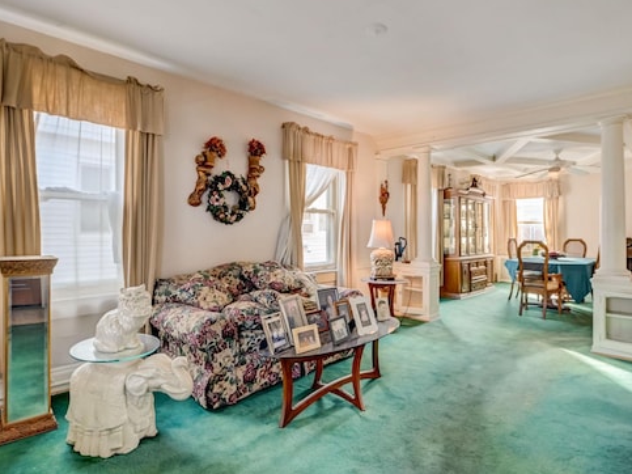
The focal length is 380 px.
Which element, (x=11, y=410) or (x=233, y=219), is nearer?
(x=11, y=410)

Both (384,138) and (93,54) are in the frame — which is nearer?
(93,54)

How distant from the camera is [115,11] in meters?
2.41

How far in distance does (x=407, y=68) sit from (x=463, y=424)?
280 centimetres

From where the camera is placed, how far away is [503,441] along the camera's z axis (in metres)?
2.21

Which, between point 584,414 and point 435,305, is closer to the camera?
point 584,414

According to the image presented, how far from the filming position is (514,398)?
2783 millimetres

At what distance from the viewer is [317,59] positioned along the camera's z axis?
10.3 feet

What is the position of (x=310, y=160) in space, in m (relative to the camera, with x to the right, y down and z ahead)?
(-0.07, -0.92, 4.47)

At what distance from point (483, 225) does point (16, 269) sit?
305 inches

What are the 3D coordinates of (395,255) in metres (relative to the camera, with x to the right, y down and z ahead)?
(1.17, 0.28, 5.58)

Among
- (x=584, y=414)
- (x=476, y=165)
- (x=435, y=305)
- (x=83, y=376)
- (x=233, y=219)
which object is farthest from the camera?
(x=476, y=165)

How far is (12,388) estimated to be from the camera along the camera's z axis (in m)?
2.14

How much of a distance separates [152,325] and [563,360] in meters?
3.72

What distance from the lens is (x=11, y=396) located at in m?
2.15

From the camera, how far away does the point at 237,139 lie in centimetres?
383

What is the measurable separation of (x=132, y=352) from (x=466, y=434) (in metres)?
2.01

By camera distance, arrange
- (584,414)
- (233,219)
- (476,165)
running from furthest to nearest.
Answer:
(476,165), (233,219), (584,414)

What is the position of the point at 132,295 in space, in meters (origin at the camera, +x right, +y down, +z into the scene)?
(-1.03, 0.33, 2.09)

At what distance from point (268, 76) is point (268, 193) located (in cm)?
121

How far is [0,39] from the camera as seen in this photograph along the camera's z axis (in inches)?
92.6

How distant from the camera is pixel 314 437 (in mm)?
2207

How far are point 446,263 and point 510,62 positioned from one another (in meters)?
4.29
